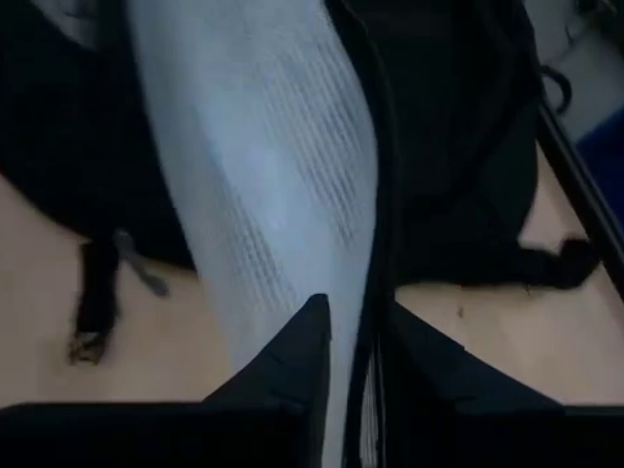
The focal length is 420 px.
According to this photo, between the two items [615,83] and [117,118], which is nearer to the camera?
[117,118]

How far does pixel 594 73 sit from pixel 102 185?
2.261 m

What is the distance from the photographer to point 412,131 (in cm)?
32.6

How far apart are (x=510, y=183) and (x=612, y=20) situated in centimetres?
229.0

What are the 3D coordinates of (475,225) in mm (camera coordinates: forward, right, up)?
(304, 117, 6)

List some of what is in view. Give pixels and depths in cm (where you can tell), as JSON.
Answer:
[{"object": "backpack", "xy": [460, 143], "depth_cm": 30.9}, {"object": "pouch", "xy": [267, 169]}]

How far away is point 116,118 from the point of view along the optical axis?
0.951 feet

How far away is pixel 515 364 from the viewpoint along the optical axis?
344 millimetres

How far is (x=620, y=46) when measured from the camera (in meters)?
1.992

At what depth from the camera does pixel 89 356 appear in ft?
0.937

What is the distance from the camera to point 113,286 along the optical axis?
0.306 metres

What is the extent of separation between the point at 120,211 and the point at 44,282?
0.077 m

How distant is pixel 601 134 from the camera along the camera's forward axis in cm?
120.9

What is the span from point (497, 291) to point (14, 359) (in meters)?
0.371

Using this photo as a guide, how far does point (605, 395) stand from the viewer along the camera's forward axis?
348 mm

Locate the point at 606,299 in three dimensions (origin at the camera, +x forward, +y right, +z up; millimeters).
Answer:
(383, 268, -60)

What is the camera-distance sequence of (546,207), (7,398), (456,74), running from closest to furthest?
(7,398)
(456,74)
(546,207)

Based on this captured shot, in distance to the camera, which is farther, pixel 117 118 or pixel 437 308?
pixel 437 308
